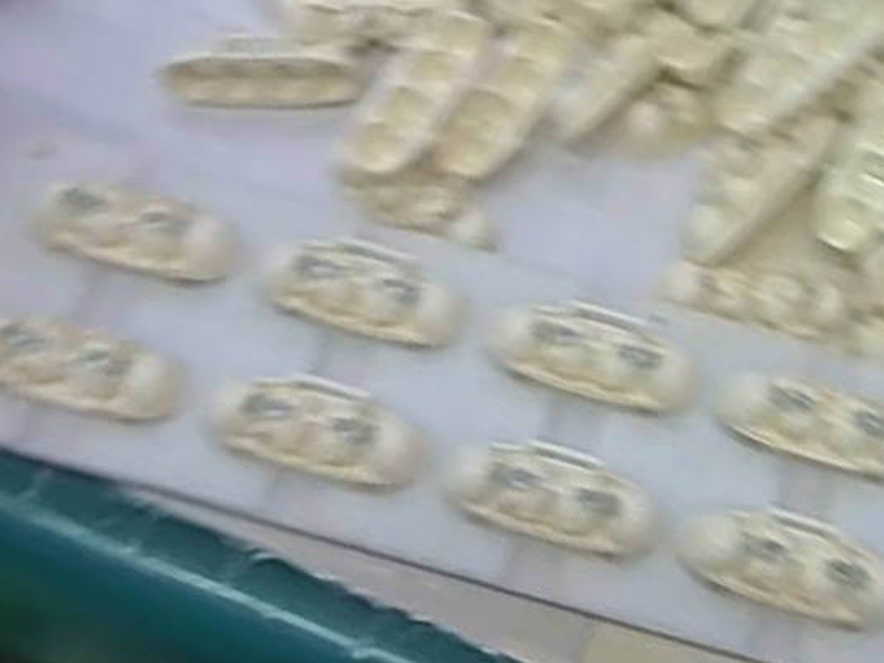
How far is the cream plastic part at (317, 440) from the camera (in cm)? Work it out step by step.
Edges: (218, 403), (420, 457)
True span ≈ 6.2 cm
Apparent span = sqrt((420 - 218)^2 + (457 - 403)^2) = 209 px
Focal length ≈ 1260 px
Depth = focal length * true span / apparent span = 1260 * 6.2 / 209 = 37.4 cm
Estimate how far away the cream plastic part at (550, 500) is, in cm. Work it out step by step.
Edges: (456, 464), (652, 529)
True span ≈ 6.1 cm
Apparent span = sqrt((652 - 456)^2 + (529 - 464)^2) = 206 px
Depth = focal length * true span / apparent span = 1260 * 6.1 / 206 = 37.3 cm
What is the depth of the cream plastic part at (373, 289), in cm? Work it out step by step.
Edges: (271, 265), (458, 316)
True span ≈ 5.9 cm
Apparent span = sqrt((458 - 271)^2 + (316 - 265)^2) = 194 px
Depth = focal length * true span / apparent span = 1260 * 5.9 / 194 = 38.3 cm
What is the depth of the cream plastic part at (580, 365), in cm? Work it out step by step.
Edges: (499, 325), (691, 387)
True span ≈ 6.2 cm
Apparent span = sqrt((691 - 499)^2 + (387 - 325)^2) = 202 px
Depth = focal length * true span / apparent span = 1260 * 6.2 / 202 = 38.7 cm
